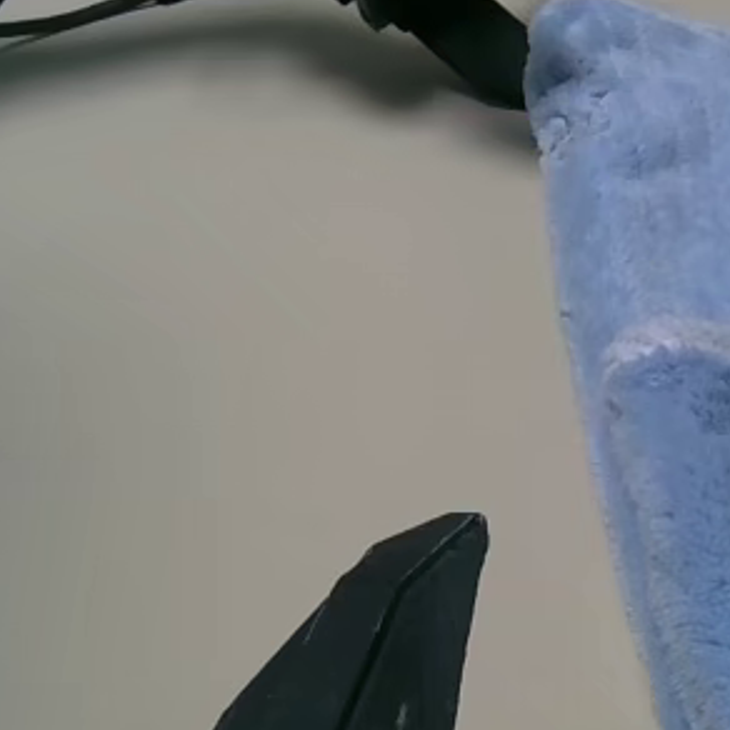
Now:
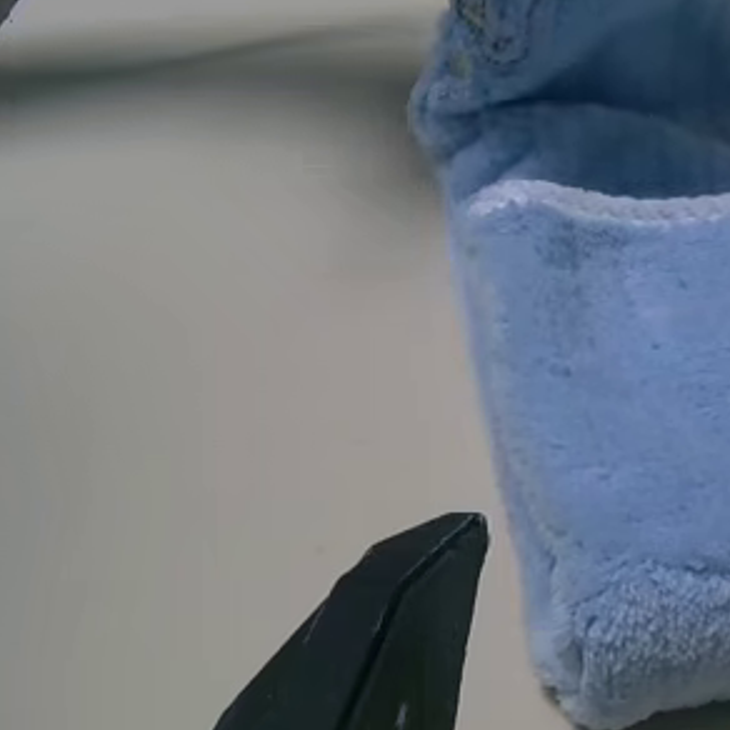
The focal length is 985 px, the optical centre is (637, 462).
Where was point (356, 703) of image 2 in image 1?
on the gripper
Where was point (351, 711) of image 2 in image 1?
on the gripper
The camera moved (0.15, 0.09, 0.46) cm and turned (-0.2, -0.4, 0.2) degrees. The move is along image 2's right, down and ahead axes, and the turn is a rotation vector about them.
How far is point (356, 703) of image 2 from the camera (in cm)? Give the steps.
Same point in image 1: it moves with the camera, so can't triangulate
Depth: about 8.4 cm
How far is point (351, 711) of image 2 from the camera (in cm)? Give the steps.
Same point in image 1: it moves with the camera, so can't triangulate
Depth: about 8.3 cm
